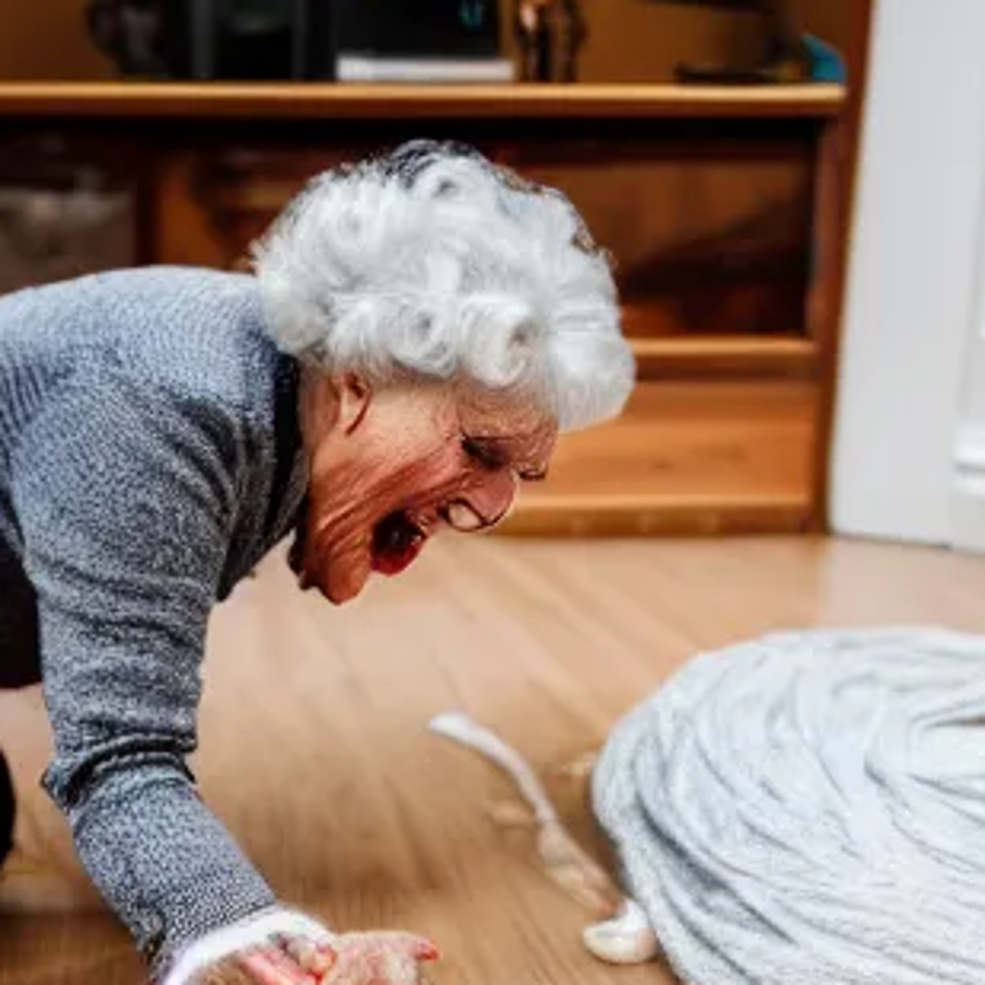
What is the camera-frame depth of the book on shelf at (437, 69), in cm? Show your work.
Opposite edges: (335, 68), (516, 70)
Physical span across the view ~ 21.6 cm
Span in the image = sqrt((516 - 335)**2 + (70 - 68)**2) = 181 px
Focal length ~ 1880 px
Distance from the camera = focal length * physical span / span in the image = 1880 * 21.6 / 181 = 224.4 cm
